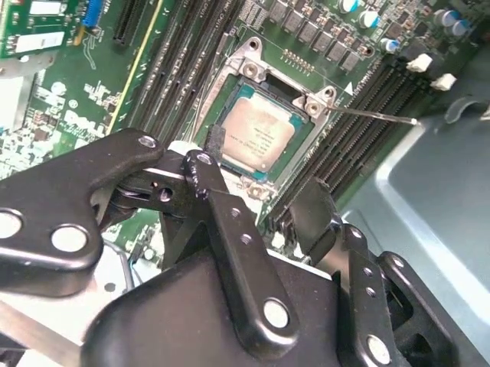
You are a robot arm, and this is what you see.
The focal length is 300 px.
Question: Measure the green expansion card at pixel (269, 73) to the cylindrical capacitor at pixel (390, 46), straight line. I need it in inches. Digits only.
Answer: 2.8

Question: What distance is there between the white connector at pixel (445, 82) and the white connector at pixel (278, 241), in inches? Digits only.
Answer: 5.9

